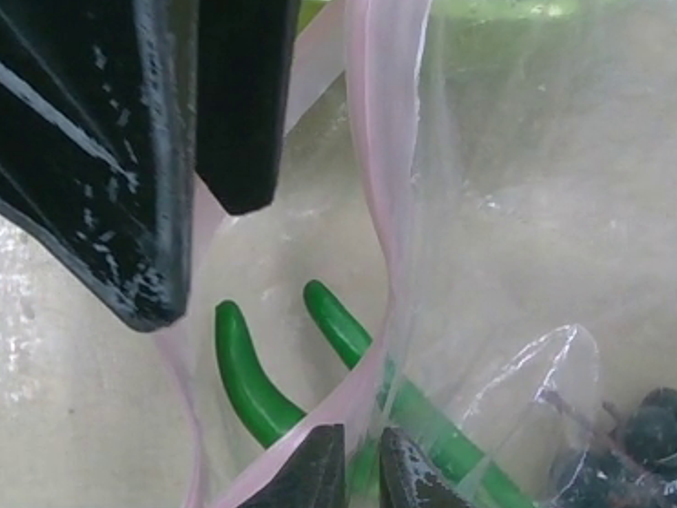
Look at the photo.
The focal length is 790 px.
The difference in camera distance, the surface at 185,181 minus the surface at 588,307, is -16.3 centimeters.
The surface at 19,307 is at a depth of 29.9 centimeters.
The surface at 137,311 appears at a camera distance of 15.2 centimeters.
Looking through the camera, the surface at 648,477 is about 26.6 centimeters away.
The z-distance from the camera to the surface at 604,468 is 27.4 centimeters.
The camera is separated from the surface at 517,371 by 28.9 centimeters.
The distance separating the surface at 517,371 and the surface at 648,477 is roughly 5.7 centimeters.
